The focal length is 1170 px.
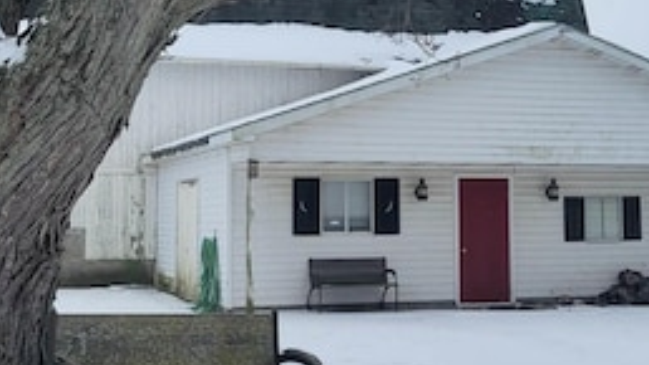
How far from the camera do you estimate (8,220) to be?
5.89 metres

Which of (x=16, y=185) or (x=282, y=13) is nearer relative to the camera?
(x=16, y=185)

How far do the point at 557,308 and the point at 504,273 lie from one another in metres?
1.21

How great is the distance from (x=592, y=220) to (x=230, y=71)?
8382mm

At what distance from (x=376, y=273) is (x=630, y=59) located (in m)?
5.70

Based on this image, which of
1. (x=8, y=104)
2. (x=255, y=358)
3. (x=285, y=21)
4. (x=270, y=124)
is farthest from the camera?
(x=285, y=21)

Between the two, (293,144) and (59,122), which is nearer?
(59,122)

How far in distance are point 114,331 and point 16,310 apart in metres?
0.57

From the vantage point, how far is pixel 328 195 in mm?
19678

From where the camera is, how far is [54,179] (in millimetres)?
5896

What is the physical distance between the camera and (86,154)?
593 centimetres

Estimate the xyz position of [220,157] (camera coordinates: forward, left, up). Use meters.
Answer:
(19.03, 1.67, 0.41)

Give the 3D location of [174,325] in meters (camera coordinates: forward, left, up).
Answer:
(6.63, 0.82, -0.79)

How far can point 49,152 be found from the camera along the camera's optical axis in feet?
19.0

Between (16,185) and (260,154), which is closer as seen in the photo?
(16,185)

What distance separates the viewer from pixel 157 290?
23980 mm

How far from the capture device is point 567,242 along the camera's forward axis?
20930mm

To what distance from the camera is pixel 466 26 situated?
27.2m

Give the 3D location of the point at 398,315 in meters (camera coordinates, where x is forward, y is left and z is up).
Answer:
(18.39, -1.17, -2.07)

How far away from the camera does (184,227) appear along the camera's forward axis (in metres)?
21.8

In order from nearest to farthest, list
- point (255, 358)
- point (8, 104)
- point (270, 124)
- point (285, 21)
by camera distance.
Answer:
point (8, 104) → point (255, 358) → point (270, 124) → point (285, 21)

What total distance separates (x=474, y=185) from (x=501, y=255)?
1338 millimetres

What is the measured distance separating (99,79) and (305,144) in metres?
12.5
